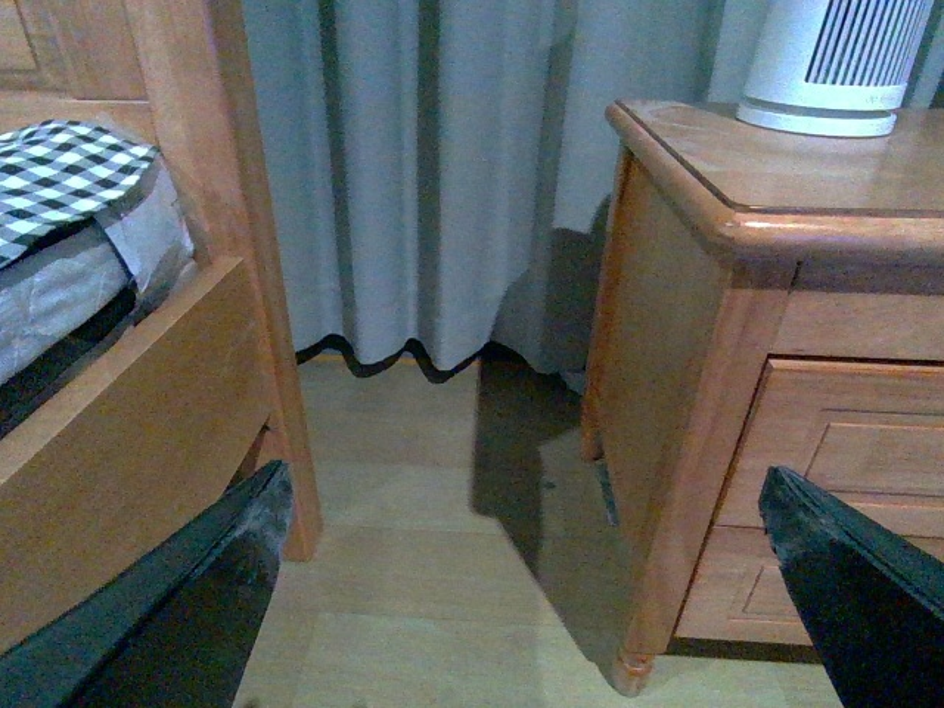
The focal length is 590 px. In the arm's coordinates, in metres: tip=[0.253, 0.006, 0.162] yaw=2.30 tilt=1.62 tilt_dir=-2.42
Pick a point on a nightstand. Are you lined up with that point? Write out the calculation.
Nightstand: pixel (693, 339)
Spot straight below the gripper: below the image
Error right in the image: about 0.144 m
Error up in the image: about 0.274 m
Image right, in the arm's axes = (cos(yaw), sin(yaw)) = (cos(2.30), sin(2.30)) = (-0.666, 0.746)
Image up, in the arm's axes = (-sin(yaw), cos(yaw)) = (-0.746, -0.666)
Move = error right * image right + error up * image up = 0.144 * (-0.666, 0.746) + 0.274 * (-0.746, -0.666) = (-0.300, -0.075) m
Target = tip + move = (0.253, 0.006) + (-0.300, -0.075) = (-0.047, -0.069) m
Distance to move = sqrt((-0.300)^2 + (-0.075)^2) = 0.309 m
Lined up (within 0.02 m)? 0.309 >= 0.02, so no
